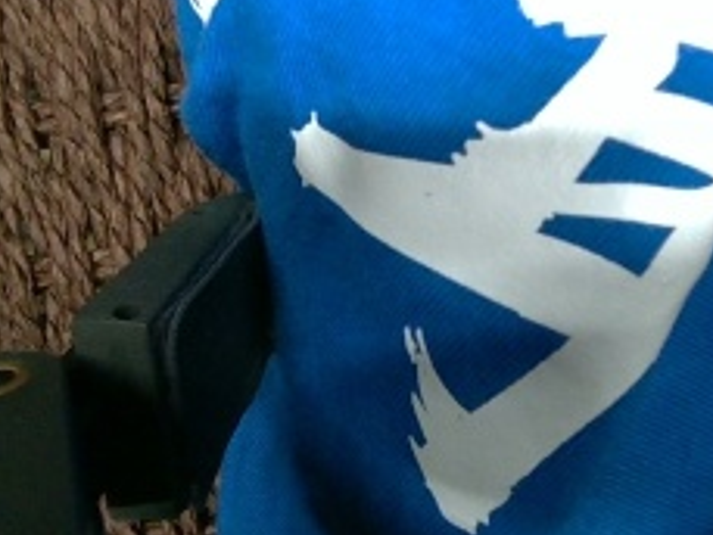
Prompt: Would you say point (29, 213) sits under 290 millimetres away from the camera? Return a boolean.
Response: True

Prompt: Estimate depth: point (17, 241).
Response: 128 millimetres

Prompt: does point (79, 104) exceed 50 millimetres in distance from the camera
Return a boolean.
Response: True

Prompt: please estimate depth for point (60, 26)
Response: 121 millimetres

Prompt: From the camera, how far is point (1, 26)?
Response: 124 millimetres

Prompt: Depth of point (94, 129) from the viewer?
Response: 122 millimetres

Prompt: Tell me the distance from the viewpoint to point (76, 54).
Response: 120 millimetres

